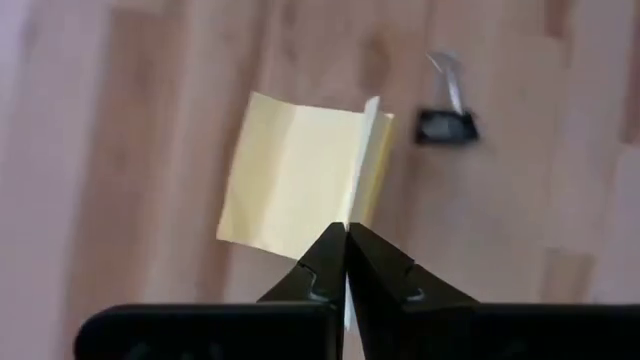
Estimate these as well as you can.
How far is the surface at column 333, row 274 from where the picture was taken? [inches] 2.7 in
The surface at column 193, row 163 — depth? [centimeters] 18.4 cm
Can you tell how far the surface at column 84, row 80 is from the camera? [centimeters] 18.0 cm
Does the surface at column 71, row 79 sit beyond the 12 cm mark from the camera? yes
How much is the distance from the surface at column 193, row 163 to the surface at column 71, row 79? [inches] 3.2 in
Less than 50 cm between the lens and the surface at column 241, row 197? yes
